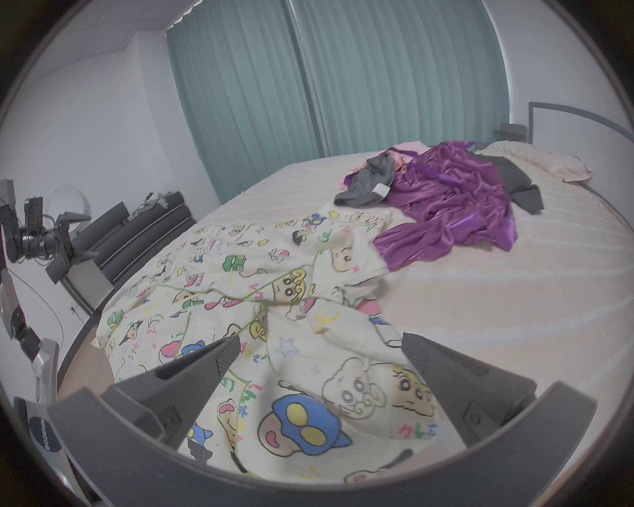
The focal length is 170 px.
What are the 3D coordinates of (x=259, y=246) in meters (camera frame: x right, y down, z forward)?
(-0.103, -0.013, 0.299)

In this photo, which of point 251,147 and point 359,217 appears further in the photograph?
point 251,147

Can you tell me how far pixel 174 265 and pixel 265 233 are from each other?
228 mm

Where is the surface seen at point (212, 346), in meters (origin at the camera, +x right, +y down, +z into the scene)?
(-0.050, 0.045, 0.068)

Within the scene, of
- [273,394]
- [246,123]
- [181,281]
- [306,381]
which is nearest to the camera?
[273,394]

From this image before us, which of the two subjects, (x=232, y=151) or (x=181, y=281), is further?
(x=232, y=151)

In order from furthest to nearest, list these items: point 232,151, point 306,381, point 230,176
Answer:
point 230,176 > point 232,151 > point 306,381

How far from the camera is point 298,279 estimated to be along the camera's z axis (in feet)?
0.628

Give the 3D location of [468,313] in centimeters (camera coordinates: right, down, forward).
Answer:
(14.4, 5.6, 12.4)

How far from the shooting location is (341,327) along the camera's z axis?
131 mm

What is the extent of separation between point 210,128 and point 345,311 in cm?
239.8

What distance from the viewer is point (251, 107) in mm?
1308

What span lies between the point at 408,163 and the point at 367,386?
0.401 meters

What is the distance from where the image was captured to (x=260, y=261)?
0.801ft

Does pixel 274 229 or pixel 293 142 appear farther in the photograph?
pixel 293 142

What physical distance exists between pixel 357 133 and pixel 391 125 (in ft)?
0.988

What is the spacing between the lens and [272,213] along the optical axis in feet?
1.425

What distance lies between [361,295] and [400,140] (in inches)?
63.11

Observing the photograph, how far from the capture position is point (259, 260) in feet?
0.811

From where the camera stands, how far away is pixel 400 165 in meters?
0.341

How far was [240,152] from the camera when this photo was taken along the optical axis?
1.665m

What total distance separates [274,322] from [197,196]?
2378mm

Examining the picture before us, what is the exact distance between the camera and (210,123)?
1471 mm
